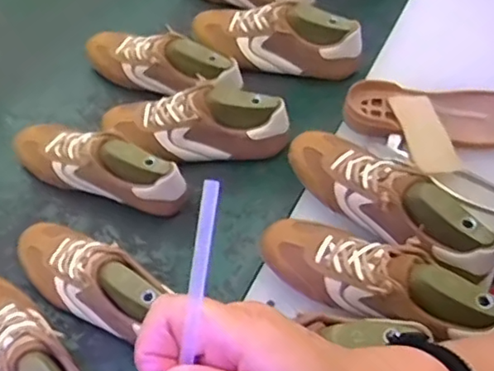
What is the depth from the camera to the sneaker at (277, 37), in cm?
93.1
